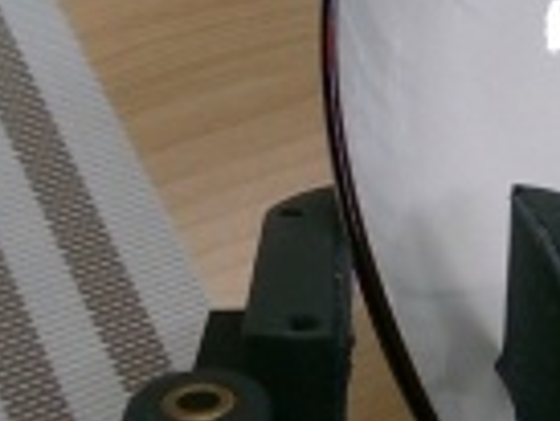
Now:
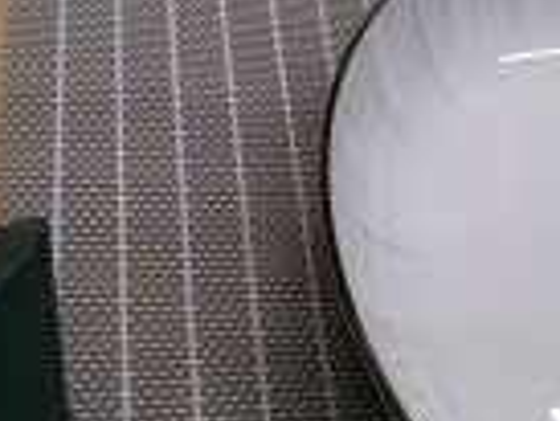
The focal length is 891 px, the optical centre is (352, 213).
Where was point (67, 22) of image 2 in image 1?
out of view
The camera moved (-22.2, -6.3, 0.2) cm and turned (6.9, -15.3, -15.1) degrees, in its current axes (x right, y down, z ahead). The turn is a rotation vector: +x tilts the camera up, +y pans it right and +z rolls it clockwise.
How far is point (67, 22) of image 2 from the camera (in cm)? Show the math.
Same point in image 1: out of view, so can't triangulate
Depth by eye ≈ 20.6 cm
